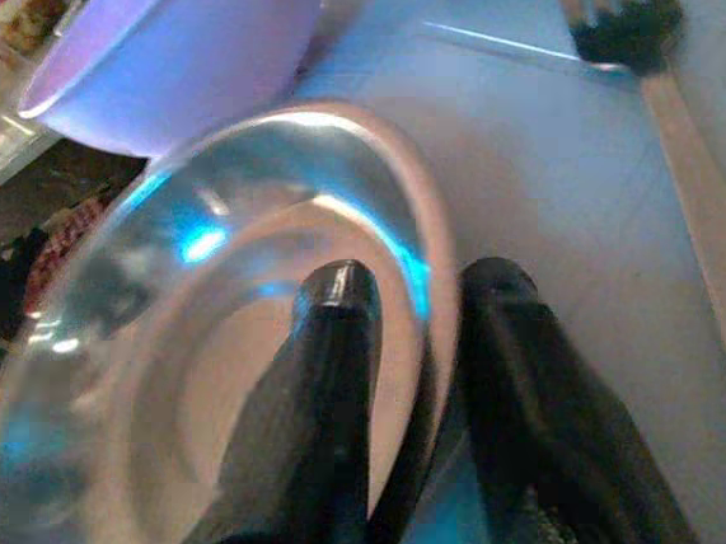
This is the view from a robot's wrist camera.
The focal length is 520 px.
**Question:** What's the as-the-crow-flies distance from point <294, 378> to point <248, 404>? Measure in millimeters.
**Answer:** 7 millimeters

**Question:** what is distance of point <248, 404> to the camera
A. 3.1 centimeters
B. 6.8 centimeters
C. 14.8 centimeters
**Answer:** B

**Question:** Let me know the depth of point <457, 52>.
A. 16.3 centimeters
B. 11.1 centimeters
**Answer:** A

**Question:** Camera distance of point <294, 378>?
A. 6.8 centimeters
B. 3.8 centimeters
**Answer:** A

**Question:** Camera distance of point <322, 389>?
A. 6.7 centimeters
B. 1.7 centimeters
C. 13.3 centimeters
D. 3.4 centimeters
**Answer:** A

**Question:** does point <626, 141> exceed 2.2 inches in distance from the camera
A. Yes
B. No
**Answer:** A

